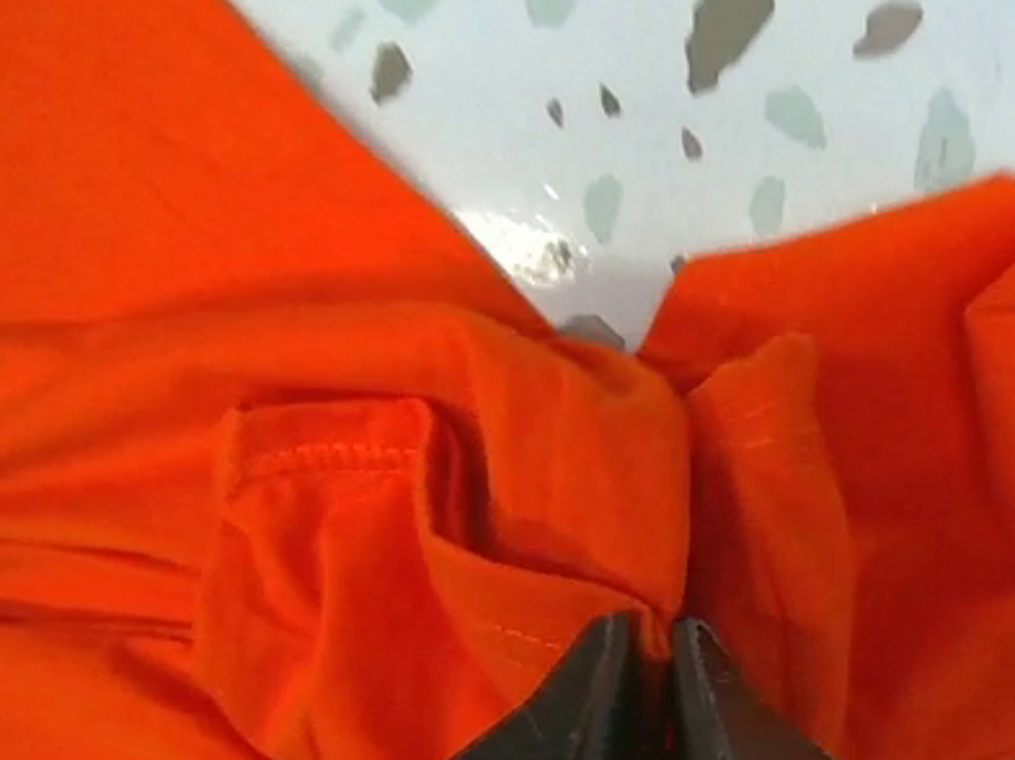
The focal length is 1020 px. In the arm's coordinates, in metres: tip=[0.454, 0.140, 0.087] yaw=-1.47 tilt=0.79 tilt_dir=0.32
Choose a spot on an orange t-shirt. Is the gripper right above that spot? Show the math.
Orange t-shirt: pixel (218, 495)
Spot straight below the gripper: (669, 614)
Offset right in the image ≈ -0.102 m
Offset up in the image ≈ 0.015 m
Image right, in the arm's axes = (cos(yaw), sin(yaw)) = (cos(-1.47), sin(-1.47)) = (0.101, -0.995)
Image up, in the arm's axes = (-sin(yaw), cos(yaw)) = (0.995, 0.101)
Move = offset right × image right + offset up × image up = -0.102 × (0.101, -0.995) + 0.015 × (0.995, 0.101) = (0.005, 0.103) m
Target = tip + move = (0.454, 0.140) + (0.005, 0.103) = (0.459, 0.243) m
Length of the move = √(0.005² + 0.103²) = 0.103 m
Lined up (within 0.02 m)? 0.103 ≥ 0.02, so no
